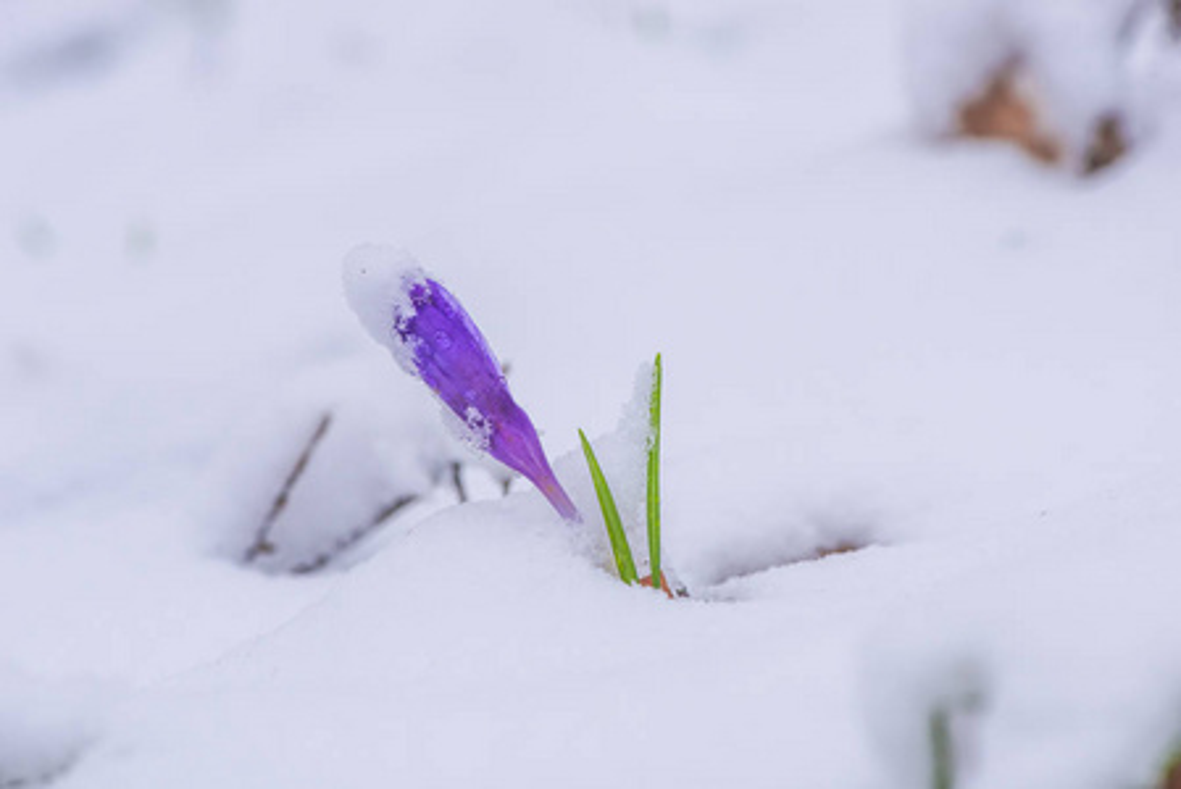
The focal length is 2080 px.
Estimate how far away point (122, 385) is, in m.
0.50
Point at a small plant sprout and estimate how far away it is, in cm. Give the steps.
Position in the image: (448, 361)
Opposite edges: (356, 251), (579, 519)
Size in pixels = sqrt((579 - 356)^2 + (519 - 251)^2) = 349 px
Physical size: about 5.2 cm
Distance from the camera = focal length * physical size / size in pixels = 2080 * 5.2 / 349 = 31.0 cm
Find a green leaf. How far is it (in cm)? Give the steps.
Position in the image: (653, 477)
Opposite edges: (653, 587), (658, 353)
Size in pixels = sqrt((658 - 653)^2 + (587 - 353)^2) = 234 px
Physical size: about 3.4 cm
Distance from the camera = focal length * physical size / size in pixels = 2080 * 3.4 / 234 = 30.2 cm
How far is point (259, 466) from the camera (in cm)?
40.9
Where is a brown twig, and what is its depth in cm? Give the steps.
Position in the image: (285, 493)
Opposite edges: (248, 561), (330, 414)
Size in pixels = sqrt((330 - 248)^2 + (561 - 414)^2) = 168 px
Physical size: about 3.2 cm
Distance from the camera = focal length * physical size / size in pixels = 2080 * 3.2 / 168 = 39.6 cm
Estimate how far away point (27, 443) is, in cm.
47.0
